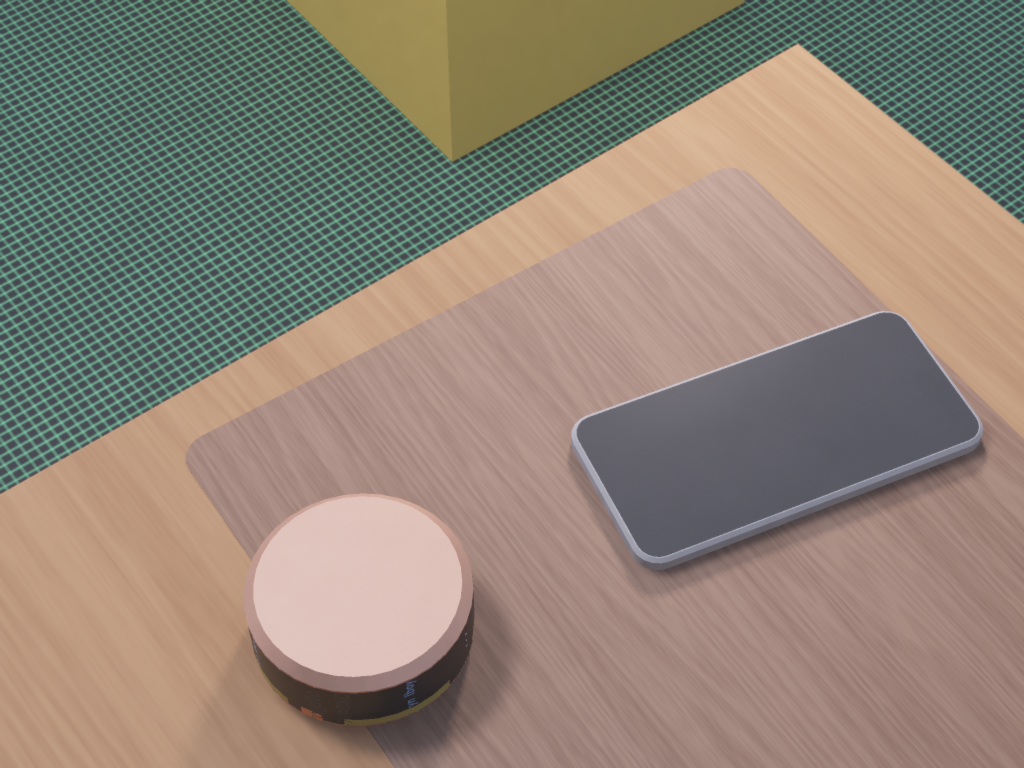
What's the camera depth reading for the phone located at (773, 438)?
That's 74.8 cm.
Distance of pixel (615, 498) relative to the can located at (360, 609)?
I'd say 12.0 cm.
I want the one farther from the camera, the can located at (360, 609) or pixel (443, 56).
Pixel (443, 56) is more distant.
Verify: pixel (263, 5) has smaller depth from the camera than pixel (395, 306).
no
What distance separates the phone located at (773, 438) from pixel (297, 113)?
The distance is about 144.9 cm.
